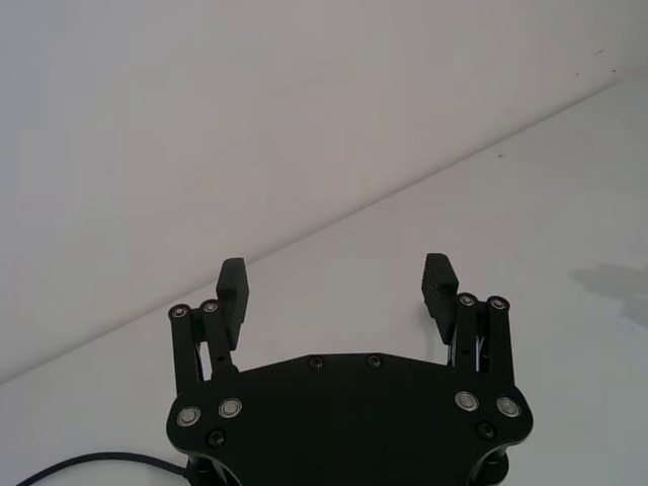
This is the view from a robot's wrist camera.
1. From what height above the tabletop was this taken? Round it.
24 cm
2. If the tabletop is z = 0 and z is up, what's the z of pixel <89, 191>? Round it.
15 cm
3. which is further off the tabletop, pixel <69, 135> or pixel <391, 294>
pixel <69, 135>
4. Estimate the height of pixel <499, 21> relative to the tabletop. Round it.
16 cm
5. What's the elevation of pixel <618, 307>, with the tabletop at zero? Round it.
0 cm
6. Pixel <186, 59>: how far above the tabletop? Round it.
23 cm
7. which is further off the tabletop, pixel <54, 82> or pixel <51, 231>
pixel <54, 82>
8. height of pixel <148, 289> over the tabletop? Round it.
2 cm
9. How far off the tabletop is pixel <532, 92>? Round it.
5 cm
